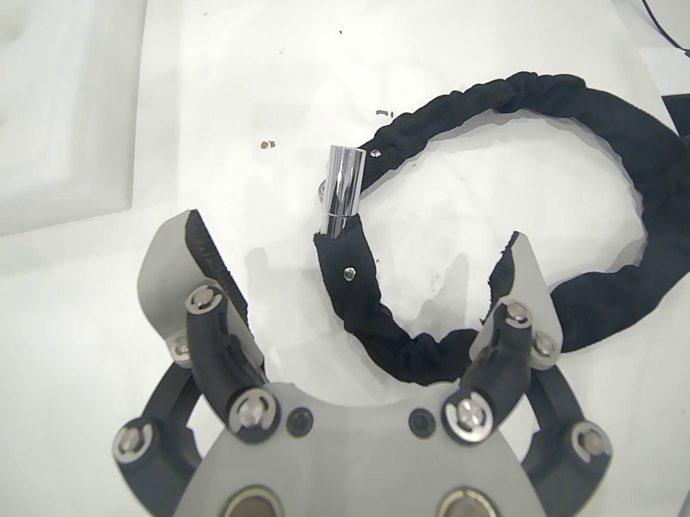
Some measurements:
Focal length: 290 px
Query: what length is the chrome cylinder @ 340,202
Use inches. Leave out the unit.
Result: 1.7
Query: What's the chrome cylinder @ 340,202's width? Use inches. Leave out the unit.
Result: 0.7
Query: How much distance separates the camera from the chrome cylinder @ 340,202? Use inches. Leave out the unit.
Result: 5.5
